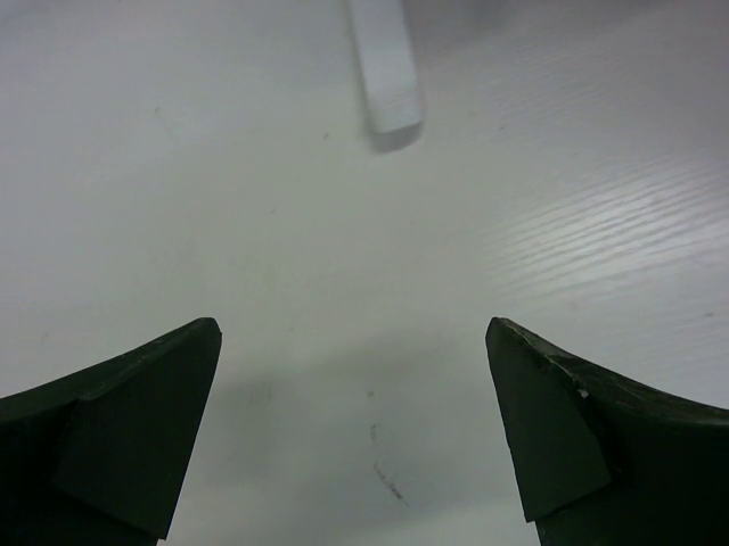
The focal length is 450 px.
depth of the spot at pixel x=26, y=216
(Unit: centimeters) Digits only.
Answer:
32.9
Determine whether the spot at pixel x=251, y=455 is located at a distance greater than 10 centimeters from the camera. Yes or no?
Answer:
yes
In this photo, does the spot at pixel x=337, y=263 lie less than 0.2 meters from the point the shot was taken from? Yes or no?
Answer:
no
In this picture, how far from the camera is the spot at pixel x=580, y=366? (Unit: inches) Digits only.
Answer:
3.9
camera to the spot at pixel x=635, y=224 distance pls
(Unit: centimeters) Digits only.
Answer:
22.3
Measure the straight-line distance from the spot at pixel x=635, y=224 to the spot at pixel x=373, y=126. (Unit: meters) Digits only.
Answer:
0.144
